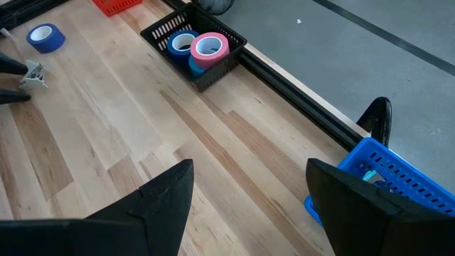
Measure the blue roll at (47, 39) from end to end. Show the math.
Actual span ≈ 6.3 cm
Opposite edges: (35, 27), (56, 49)
Apparent span = √((56 - 35)² + (49 - 27)²) = 30 px
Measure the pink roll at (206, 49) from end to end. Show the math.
Actual span ≈ 6.1 cm
Opposite edges: (194, 58), (225, 37)
Apparent span = √((225 - 194)² + (58 - 37)²) = 37 px
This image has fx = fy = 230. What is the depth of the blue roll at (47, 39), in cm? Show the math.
Distance = focal length × actual span / apparent span = 230 × 6.3 / 30 = 48.3 cm
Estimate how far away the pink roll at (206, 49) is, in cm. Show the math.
Distance = focal length × actual span / apparent span = 230 × 6.1 / 37 = 37.9 cm
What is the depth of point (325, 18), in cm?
167.3
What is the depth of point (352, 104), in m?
1.32
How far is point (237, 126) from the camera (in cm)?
35.0
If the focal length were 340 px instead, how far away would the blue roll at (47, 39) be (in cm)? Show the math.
Distance = focal length × actual span / apparent span = 340 × 6.3 / 30 = 71.4 cm
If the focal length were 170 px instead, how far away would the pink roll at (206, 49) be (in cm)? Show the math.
Distance = focal length × actual span / apparent span = 170 × 6.1 / 37 = 28.0 cm
